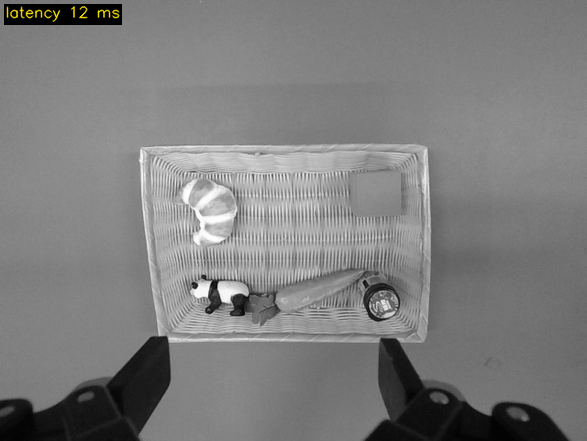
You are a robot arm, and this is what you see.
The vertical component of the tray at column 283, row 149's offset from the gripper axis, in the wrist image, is 13.6 centimeters up.
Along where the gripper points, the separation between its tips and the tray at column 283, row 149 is 33.3 centimeters.
